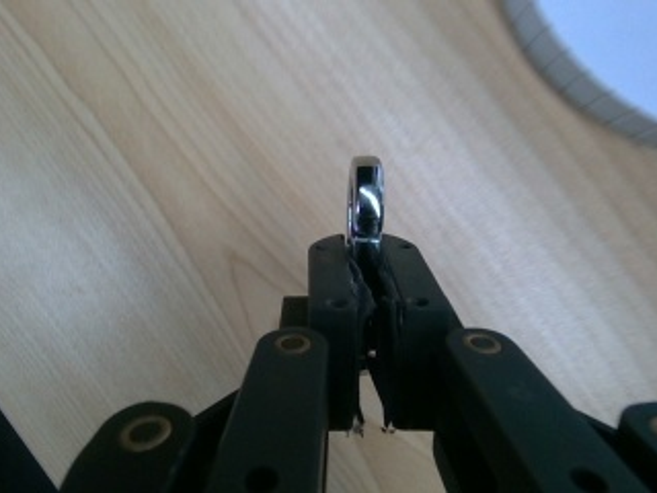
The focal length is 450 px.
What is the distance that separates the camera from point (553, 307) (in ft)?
0.53

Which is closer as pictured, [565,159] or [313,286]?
[313,286]

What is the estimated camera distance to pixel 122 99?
162mm

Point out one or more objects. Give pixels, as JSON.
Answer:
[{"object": "shiny metal ring", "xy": [364, 202]}]

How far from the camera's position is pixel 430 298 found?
3.19 inches

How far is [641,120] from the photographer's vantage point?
6.03 inches

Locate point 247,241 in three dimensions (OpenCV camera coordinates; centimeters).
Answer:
(-2.9, -0.2, 16.0)

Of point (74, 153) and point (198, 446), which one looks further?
point (74, 153)

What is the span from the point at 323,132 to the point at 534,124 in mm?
77

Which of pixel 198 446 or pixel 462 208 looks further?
pixel 462 208

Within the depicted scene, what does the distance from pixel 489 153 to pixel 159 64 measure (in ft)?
0.41

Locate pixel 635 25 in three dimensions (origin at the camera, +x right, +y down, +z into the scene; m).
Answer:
(0.104, -0.075, 0.151)

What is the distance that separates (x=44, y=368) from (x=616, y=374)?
206 millimetres

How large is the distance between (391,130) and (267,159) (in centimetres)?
4.6

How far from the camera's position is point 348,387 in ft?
0.26

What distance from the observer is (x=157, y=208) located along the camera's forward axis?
0.16 meters

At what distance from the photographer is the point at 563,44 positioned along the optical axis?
150 millimetres

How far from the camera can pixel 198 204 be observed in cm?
16.1
